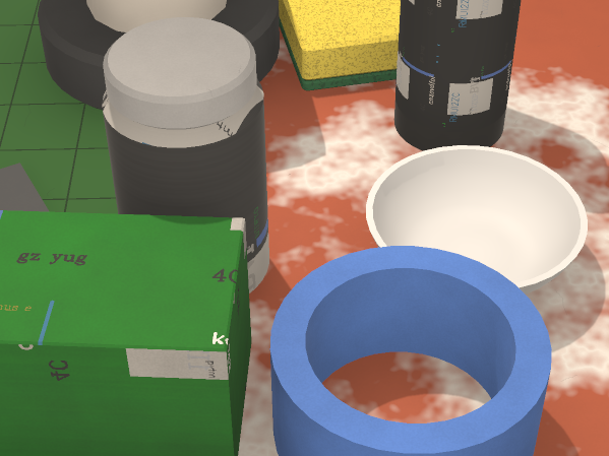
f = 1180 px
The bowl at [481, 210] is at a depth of 54 centimetres.
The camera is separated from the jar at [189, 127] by 43 centimetres.
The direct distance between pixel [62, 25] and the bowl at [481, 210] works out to 24 centimetres.
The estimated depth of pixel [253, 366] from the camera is 48 centimetres.
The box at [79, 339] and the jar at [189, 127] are 9 centimetres apart.
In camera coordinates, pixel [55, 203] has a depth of 56 centimetres.
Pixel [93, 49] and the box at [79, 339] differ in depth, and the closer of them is the box at [79, 339].
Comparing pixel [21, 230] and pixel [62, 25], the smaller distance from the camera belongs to pixel [21, 230].
